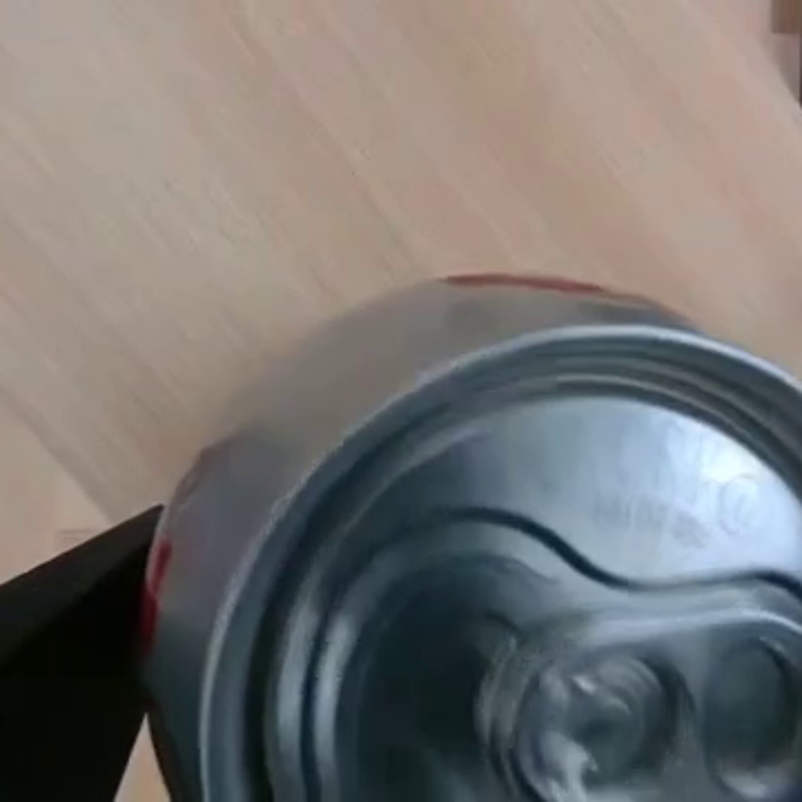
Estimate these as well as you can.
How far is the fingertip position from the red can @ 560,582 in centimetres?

4.6 cm

